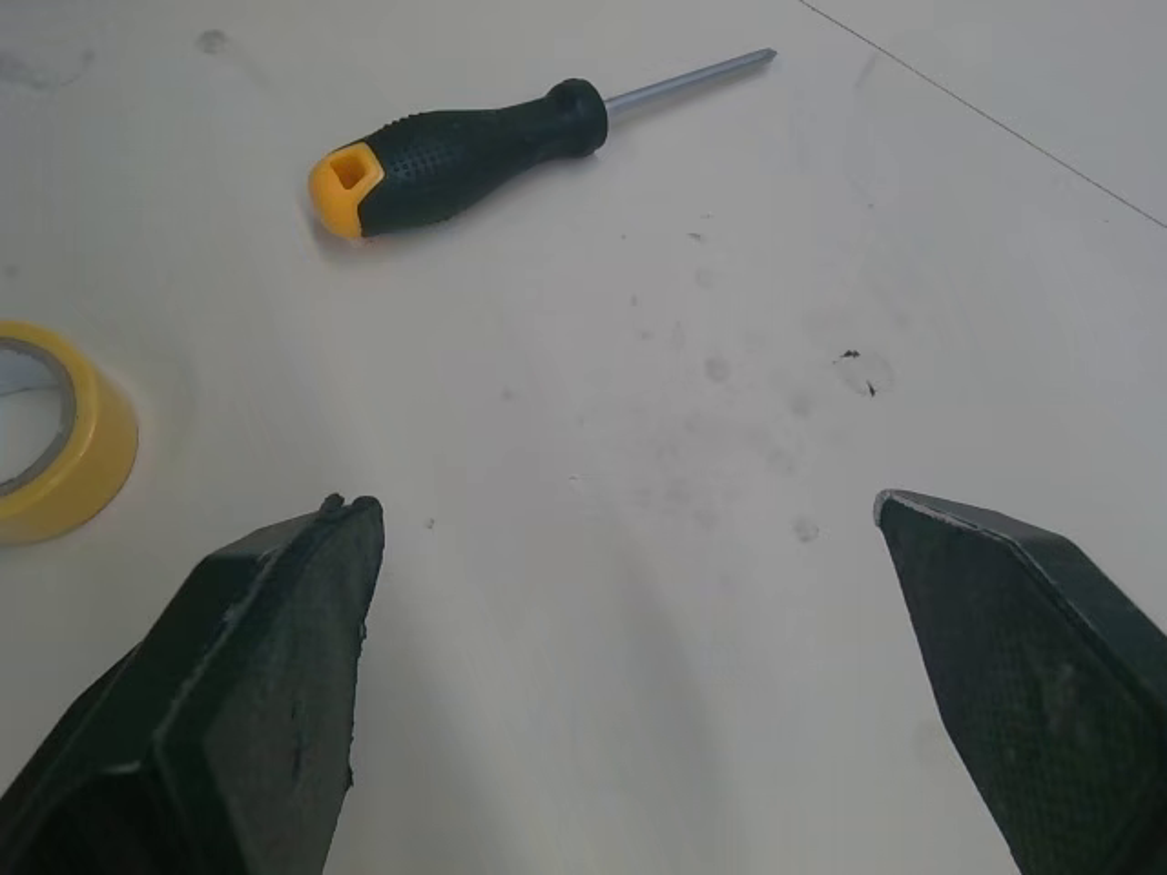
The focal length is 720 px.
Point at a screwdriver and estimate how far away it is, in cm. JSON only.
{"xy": [427, 164], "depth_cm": 18.6}
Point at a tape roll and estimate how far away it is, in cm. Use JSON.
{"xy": [79, 473], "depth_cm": 15.0}
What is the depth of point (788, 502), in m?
0.179
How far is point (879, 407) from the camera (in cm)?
19.2
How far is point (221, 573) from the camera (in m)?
0.067
